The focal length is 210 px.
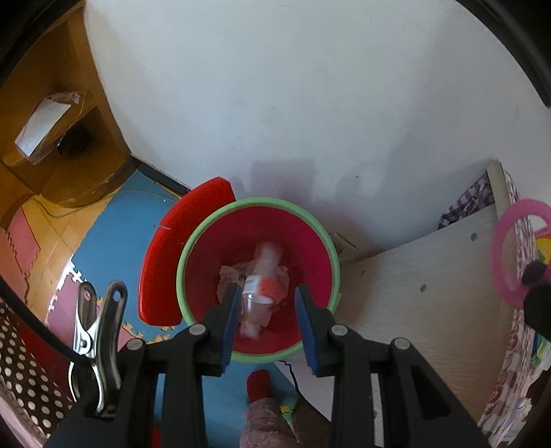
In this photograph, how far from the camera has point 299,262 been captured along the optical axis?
0.462 m

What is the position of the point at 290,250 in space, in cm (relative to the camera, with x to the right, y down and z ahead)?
(4.9, 3.0, 45.0)

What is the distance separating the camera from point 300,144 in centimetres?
31.4

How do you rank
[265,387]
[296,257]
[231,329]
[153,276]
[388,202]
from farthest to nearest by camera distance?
[265,387]
[296,257]
[388,202]
[153,276]
[231,329]

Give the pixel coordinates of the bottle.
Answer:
(262, 281)

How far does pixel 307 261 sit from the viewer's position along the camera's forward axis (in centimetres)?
41.6

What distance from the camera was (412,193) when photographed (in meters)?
0.269

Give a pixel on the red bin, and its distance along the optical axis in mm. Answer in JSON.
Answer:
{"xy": [303, 227], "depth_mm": 338}

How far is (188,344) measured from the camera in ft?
0.225

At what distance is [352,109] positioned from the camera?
0.702ft

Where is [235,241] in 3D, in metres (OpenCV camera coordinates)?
(-0.067, 0.012, 0.438)

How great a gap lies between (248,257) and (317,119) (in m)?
0.349

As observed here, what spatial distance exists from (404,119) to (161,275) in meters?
0.392

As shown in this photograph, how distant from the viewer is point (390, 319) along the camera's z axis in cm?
27.6

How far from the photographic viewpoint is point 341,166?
30.9 centimetres

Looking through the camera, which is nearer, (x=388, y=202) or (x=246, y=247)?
(x=388, y=202)

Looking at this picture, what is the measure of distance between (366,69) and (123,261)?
894 millimetres

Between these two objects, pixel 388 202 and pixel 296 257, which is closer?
pixel 388 202

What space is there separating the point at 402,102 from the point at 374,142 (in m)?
0.075
